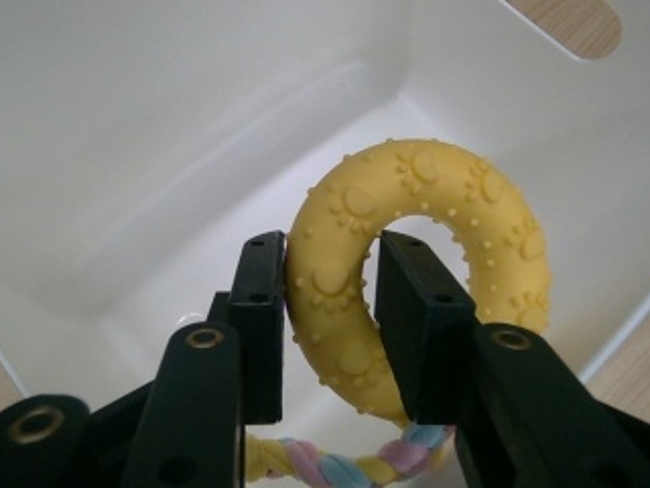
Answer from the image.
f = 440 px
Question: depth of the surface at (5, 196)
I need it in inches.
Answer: 6.6 in

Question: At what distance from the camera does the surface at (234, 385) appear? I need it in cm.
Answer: 5.9 cm

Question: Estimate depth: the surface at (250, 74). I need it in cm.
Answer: 24.0 cm

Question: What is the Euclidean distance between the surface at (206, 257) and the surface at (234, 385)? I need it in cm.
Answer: 18.8 cm

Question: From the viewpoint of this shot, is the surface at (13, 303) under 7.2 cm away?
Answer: no

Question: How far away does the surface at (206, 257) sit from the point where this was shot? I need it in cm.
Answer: 23.9 cm

